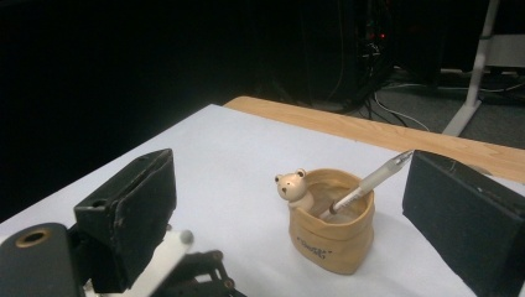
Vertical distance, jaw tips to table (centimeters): 19
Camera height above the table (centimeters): 26
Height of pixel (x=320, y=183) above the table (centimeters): 6
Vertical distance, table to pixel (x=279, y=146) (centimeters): 0
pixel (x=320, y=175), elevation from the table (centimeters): 7
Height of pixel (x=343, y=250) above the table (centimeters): 4
